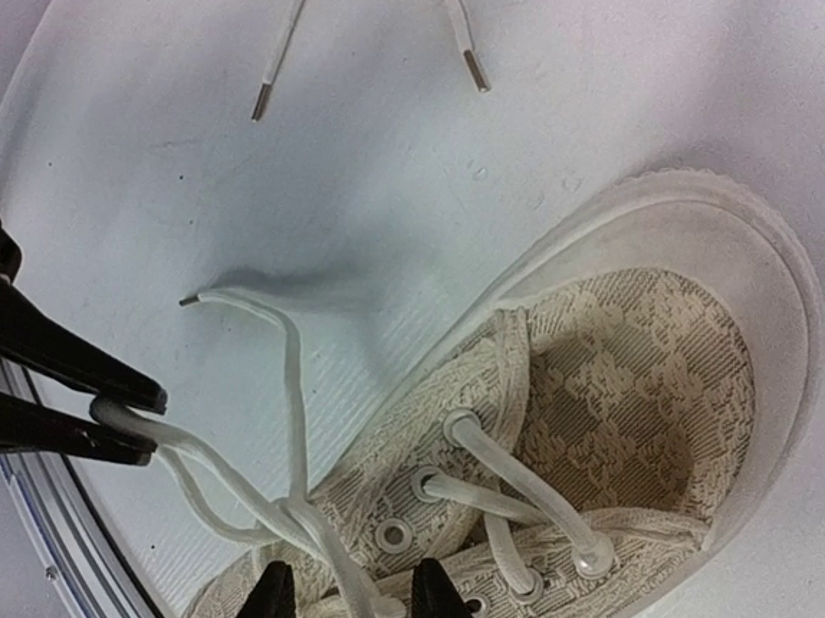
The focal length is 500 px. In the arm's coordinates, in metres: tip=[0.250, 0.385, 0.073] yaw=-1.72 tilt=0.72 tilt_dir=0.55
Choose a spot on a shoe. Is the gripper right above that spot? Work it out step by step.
Shoe: at (600, 424)
Going straight down, the gripper lands at: (404, 547)
Gap right in the image ≈ 0.043 m
Gap up in the image ≈ 0.029 m
Image right, in the arm's axes = (cos(yaw), sin(yaw)) = (cos(-1.72), sin(-1.72)) = (-0.149, -0.989)
Image up, in the arm's axes = (-sin(yaw), cos(yaw)) = (0.989, -0.149)
Move = gap right × image right + gap up × image up = 0.043 × (-0.149, -0.989) + 0.029 × (0.989, -0.149) = (0.022, -0.047) m
New position = tip + move = (0.250, 0.385) + (0.022, -0.047) = (0.272, 0.338) m
Distance to move = √(0.022² + (-0.047)²) = 0.052 m
Lined up (within 0.02 m)? 0.052 ≥ 0.02, so no
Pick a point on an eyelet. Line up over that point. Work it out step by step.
Eyelet: at (391, 535)
Going straight down, the gripper lands at: (404, 547)
Gap right in the image ≈ -0.003 m
Gap up in the image ≈ 0.003 m
Image right, in the arm's axes = (cos(yaw), sin(yaw)) = (cos(-1.72), sin(-1.72)) = (-0.149, -0.989)
Image up, in the arm's axes = (-sin(yaw), cos(yaw)) = (0.989, -0.149)
Move = gap right × image right + gap up × image up = -0.003 × (-0.149, -0.989) + 0.003 × (0.989, -0.149) = (0.003, 0.003) m
New position = tip + move = (0.250, 0.385) + (0.003, 0.003) = (0.253, 0.388) m
Distance to move = √(0.003² + 0.003²) = 0.004 m
Already lined up (within 0.02 m)? 0.004 < 0.02, so yes
